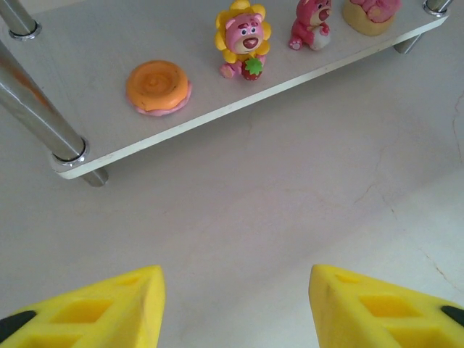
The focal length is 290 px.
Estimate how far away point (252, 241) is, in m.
0.295
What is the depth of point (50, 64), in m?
0.285
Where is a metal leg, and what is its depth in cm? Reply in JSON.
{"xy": [22, 97], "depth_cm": 17.4}
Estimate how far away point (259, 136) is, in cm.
34.5
